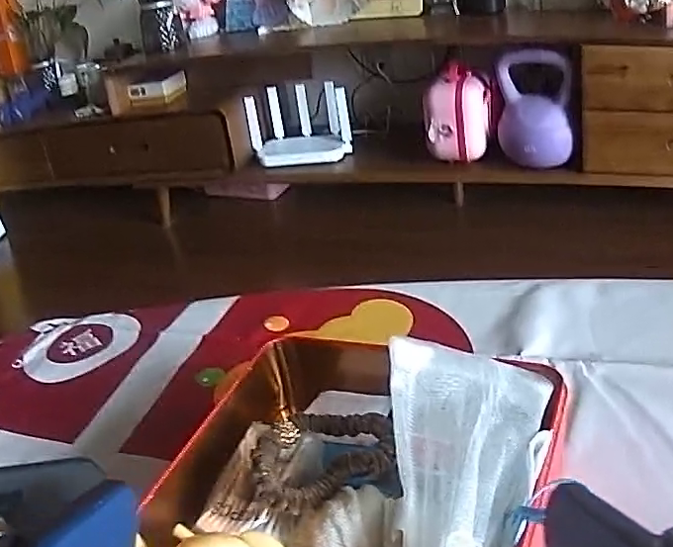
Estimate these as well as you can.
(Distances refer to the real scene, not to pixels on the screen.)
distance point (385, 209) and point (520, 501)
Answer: 1.615 m
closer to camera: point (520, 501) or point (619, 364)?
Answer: Point (520, 501)
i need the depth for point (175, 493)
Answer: 0.354 m
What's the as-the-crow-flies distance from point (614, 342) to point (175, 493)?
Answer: 0.318 m
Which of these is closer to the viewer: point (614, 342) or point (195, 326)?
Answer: Point (614, 342)
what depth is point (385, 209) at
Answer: 1.895 m
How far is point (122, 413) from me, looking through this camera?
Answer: 0.505 m
